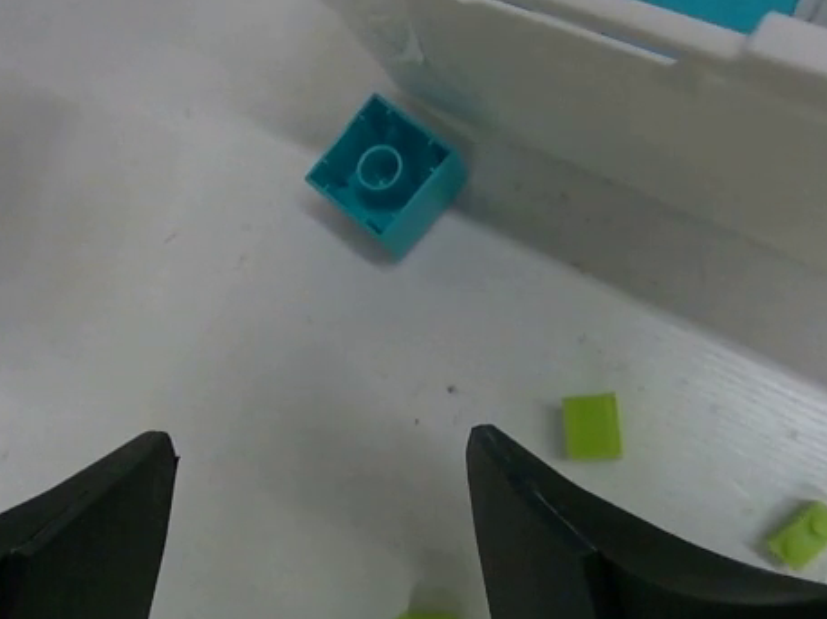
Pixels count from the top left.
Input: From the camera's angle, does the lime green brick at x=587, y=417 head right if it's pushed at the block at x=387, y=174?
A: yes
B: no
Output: B
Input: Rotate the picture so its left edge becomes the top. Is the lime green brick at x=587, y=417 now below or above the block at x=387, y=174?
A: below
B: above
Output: A
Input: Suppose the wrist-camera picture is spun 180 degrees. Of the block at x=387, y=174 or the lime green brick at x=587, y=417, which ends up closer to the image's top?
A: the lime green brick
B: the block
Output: A
